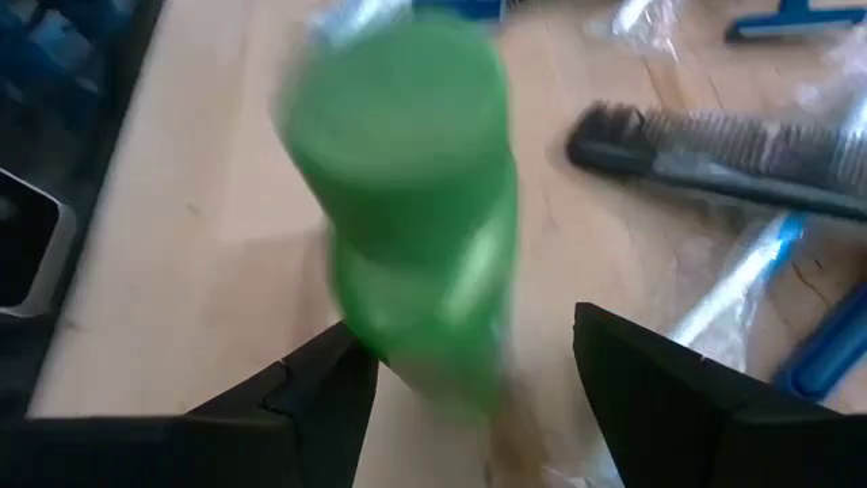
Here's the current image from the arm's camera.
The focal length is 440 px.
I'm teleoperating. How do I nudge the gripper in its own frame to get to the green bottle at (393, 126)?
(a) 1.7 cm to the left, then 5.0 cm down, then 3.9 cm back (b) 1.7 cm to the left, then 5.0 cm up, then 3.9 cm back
b
